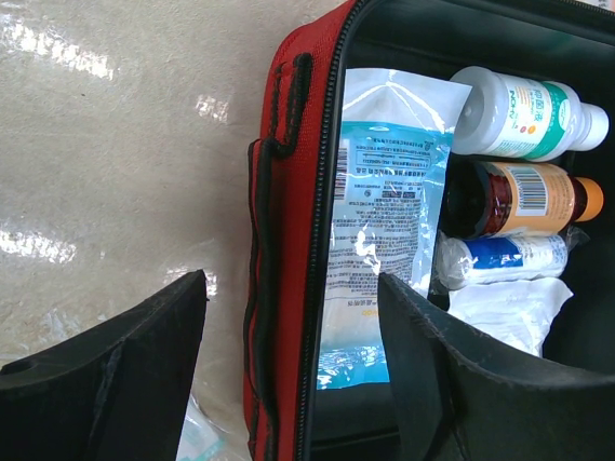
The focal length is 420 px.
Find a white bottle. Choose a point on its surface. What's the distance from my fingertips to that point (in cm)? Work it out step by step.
Where the fingertips would meet: pixel (290, 280), depth ~ 14.8 cm
White bottle: pixel (519, 118), depth ~ 21.1 cm
Ahead = object depth - fingertip depth = 21.1 - 14.8 = 6.3 cm
Right of the fingertips ~ 11.2 cm
Down from the fingertips ~ -7.1 cm
Total distance = sqrt(ahead**2 + right**2 + down**2) = sqrt(6.3**2 + 11.2**2 + (-7.1)**2) = 14.7 cm
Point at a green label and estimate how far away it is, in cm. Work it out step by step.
Pixel: (556, 132)
Edge pixels: (542, 155), (558, 88)
Size in pixels = sqrt((558 - 542)**2 + (155 - 88)**2) = 69 px
True size ~ 3.6 cm
Depth = focal length * true size / size in pixels = 420 * 3.6 / 69 = 21.9 cm
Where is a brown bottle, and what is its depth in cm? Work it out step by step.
Pixel: (503, 199)
Edge pixels: (523, 163), (523, 233)
Size in pixels = 233 - 163 = 70 px
True size ~ 3.9 cm
Depth = focal length * true size / size in pixels = 420 * 3.9 / 70 = 23.4 cm
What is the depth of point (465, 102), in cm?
22.0
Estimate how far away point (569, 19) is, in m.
0.17
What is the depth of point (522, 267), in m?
0.25
